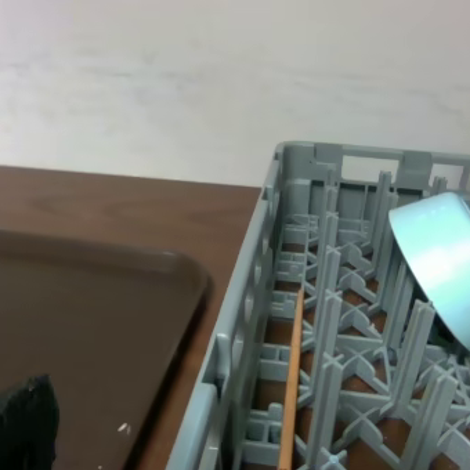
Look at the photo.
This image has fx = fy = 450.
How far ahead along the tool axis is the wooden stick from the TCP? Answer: 13.3 cm
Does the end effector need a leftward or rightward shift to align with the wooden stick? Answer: right
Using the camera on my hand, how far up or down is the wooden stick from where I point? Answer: down: 13.5 cm
